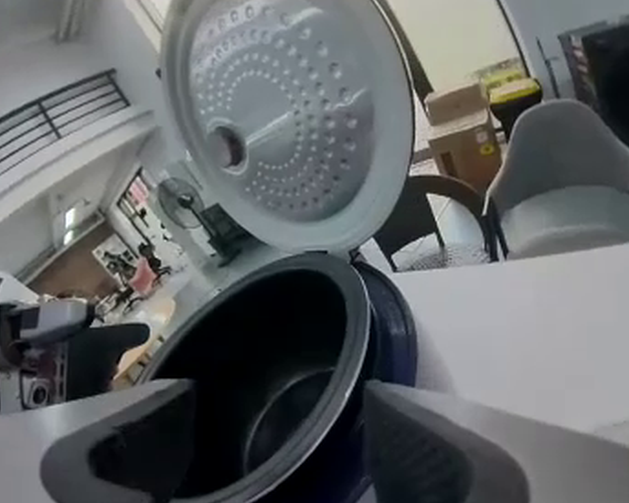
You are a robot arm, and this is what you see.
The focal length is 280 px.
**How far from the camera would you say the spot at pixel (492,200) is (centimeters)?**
80.3 centimeters

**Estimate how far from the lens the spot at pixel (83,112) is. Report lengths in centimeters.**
338.8 centimeters

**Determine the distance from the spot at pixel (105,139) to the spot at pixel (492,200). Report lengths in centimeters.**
493.9 centimeters

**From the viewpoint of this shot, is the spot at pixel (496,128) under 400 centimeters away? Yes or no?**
yes

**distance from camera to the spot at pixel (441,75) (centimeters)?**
254.6 centimeters

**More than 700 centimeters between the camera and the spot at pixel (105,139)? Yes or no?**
no

